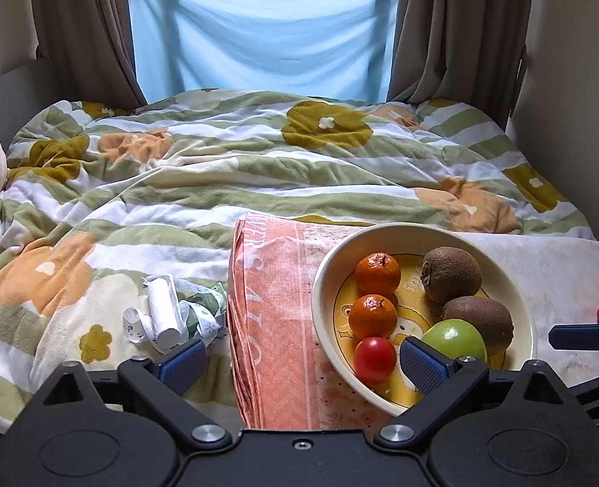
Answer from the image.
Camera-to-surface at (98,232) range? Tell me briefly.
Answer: Close to 61.2 cm.
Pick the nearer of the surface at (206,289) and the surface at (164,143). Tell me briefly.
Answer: The surface at (206,289) is closest.
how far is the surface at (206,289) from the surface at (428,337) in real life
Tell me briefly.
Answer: 39.4 cm or so.
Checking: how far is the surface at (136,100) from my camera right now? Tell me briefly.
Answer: It's about 118.3 cm away.
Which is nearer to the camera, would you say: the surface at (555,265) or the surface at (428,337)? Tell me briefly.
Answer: The surface at (428,337) is closest.
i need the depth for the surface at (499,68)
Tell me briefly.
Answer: That's 108.7 cm.
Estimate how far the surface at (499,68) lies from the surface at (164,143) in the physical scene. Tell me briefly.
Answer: I get 141.6 cm.
